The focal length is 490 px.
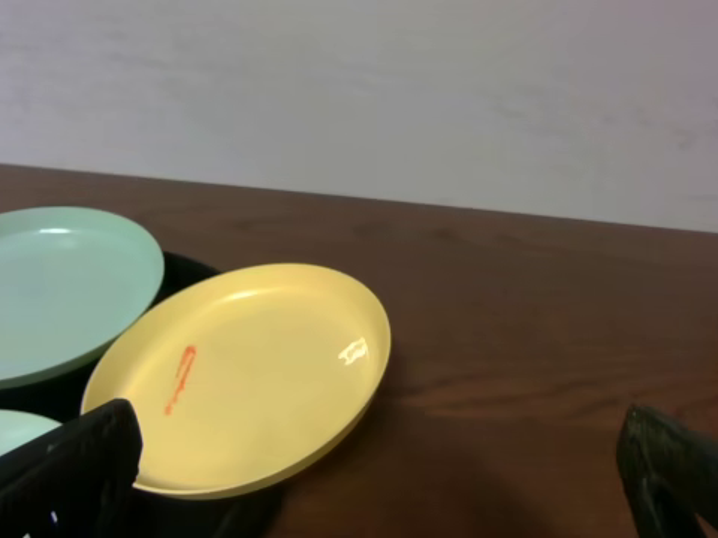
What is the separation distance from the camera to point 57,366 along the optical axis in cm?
30.7

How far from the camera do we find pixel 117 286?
1.228 feet

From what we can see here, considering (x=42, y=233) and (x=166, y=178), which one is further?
(x=166, y=178)

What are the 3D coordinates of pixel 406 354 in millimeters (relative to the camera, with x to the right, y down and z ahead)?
(36, 65, 368)

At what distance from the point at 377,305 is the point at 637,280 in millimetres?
328

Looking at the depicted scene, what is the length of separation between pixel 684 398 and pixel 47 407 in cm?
43.4

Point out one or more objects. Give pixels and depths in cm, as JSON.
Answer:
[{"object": "yellow plate", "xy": [250, 374], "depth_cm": 32.0}]

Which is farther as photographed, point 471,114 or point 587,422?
point 471,114

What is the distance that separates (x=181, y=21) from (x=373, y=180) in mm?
265

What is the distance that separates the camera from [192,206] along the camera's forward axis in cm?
54.8

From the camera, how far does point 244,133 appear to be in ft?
1.86

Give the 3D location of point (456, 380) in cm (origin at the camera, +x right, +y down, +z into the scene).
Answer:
(7.1, 8.0, 34.8)

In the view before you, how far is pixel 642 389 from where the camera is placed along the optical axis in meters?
0.35

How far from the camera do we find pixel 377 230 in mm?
535

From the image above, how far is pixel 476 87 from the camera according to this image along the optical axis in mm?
528

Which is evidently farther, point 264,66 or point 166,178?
point 166,178

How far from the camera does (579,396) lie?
1.123 ft

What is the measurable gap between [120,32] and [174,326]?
1.181 feet
